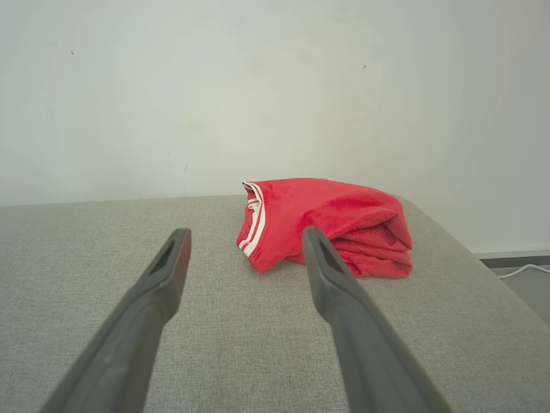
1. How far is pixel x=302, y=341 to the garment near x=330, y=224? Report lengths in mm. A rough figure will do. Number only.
122
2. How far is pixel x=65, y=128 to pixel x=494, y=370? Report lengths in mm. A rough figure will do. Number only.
756
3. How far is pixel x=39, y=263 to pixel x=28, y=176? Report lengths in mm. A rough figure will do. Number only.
422
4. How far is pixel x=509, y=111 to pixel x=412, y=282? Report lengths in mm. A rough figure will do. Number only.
561
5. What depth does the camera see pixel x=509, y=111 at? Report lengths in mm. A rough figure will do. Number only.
630
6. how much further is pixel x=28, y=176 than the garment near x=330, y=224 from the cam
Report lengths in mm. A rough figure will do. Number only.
276
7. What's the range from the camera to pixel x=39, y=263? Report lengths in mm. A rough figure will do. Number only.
303
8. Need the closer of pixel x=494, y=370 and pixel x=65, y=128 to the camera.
pixel x=494, y=370
